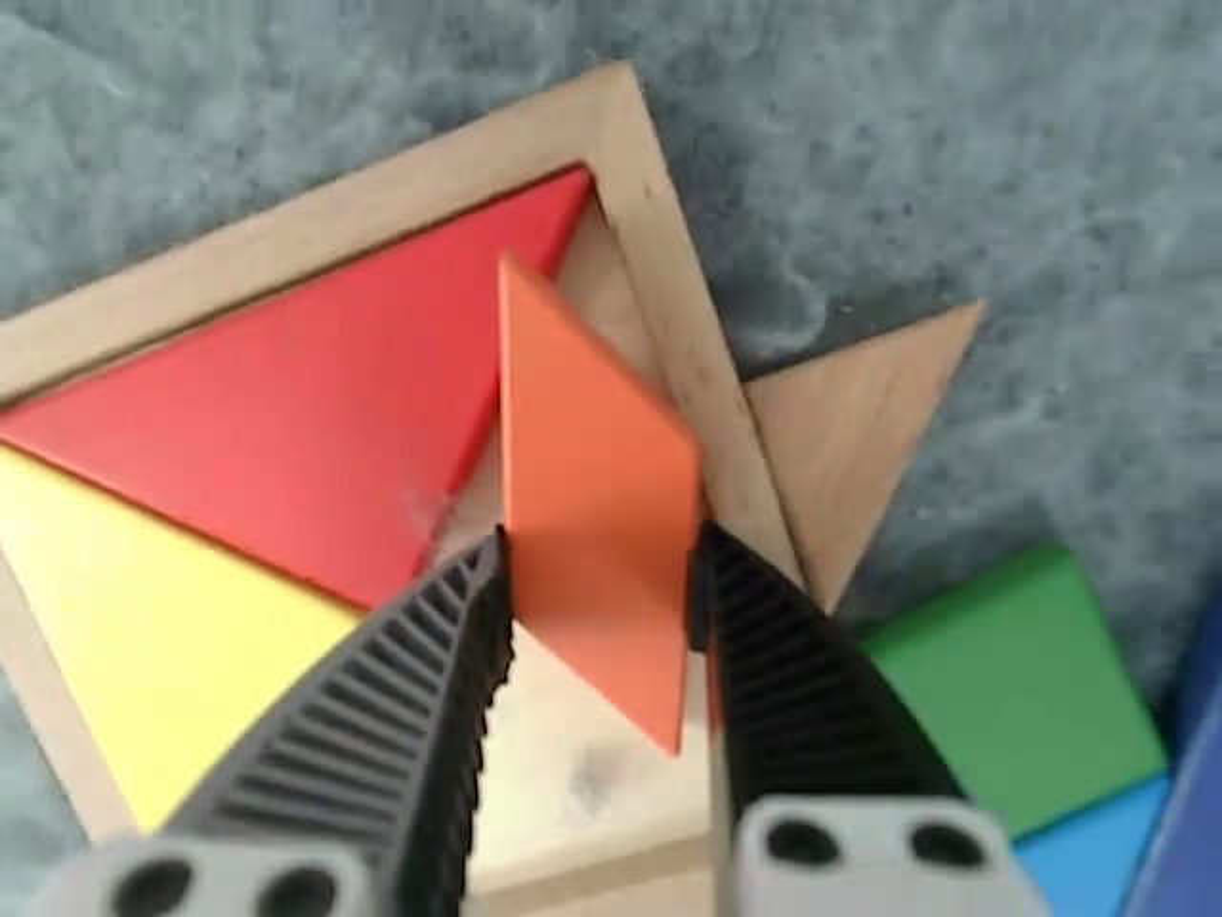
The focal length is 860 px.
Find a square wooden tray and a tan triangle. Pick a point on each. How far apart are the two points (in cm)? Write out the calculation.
Square wooden tray: pixel (659, 191), depth ≈ 11.7 cm
Tan triangle: pixel (850, 430), depth ≈ 11.9 cm
Difference across the image ≈ 4.2 cm
Depth difference = 11.9 - 11.7 = 0.2 cm
Distance = √(difference across the image² + depth difference²) = √(4.2² + 0.2²) = 4.2 cm
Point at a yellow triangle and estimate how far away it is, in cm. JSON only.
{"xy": [134, 633], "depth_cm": 13.1}
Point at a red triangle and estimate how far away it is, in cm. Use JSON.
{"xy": [289, 430], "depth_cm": 12.5}
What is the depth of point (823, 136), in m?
0.120
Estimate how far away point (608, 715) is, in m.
0.137
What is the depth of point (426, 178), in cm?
11.9
